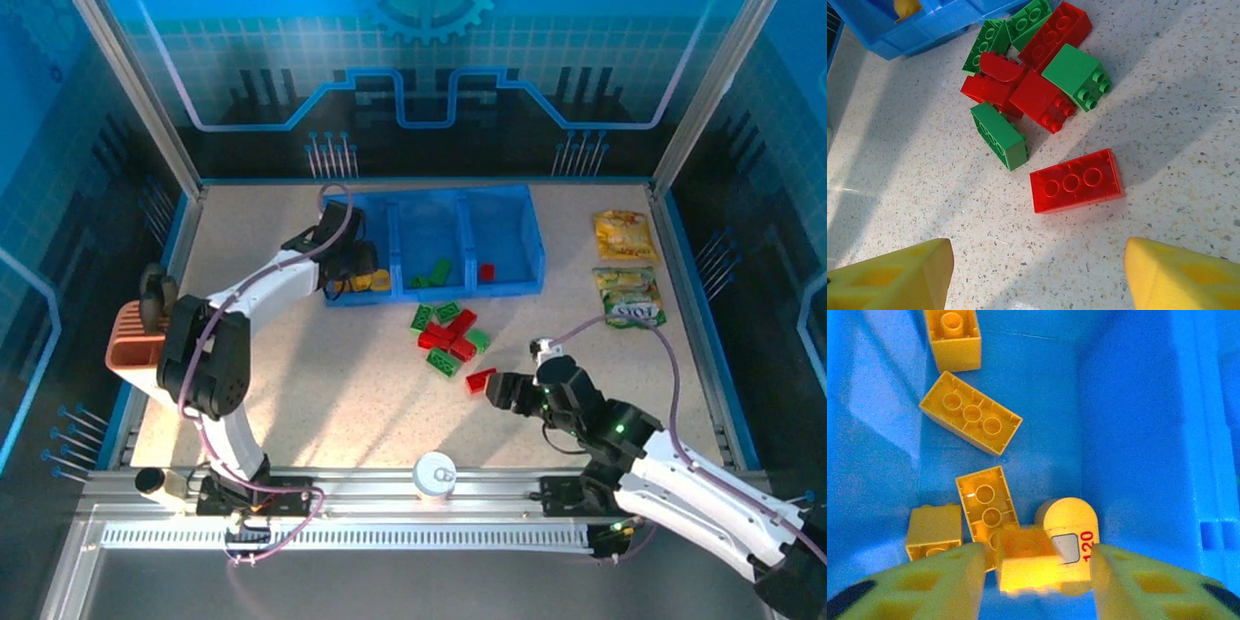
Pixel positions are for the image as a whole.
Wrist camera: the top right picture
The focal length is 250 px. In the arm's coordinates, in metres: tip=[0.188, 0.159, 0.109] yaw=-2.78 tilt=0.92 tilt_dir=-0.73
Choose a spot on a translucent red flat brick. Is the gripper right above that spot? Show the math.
Translucent red flat brick: at (1077, 180)
Where the gripper would land: (1112, 246)
Error right in the image ≈ -0.016 m
Error up in the image ≈ 0.045 m
Image right, in the arm's axes = (cos(yaw), sin(yaw)) = (cos(-2.78), sin(-2.78)) = (-0.935, -0.354)
Image up, in the arm's axes = (-sin(yaw), cos(yaw)) = (0.354, -0.935)
Move = error right * image right + error up * image up = -0.016 * (-0.935, -0.354) + 0.045 * (0.354, -0.935) = (0.031, -0.036) m
Target = tip + move = (0.188, 0.159) + (0.031, -0.036) = (0.219, 0.123) m
Length of the move = sqrt(0.031^2 + (-0.036)^2) = 0.048 m
Lined up (within 0.02 m)? 0.048 >= 0.02, so no
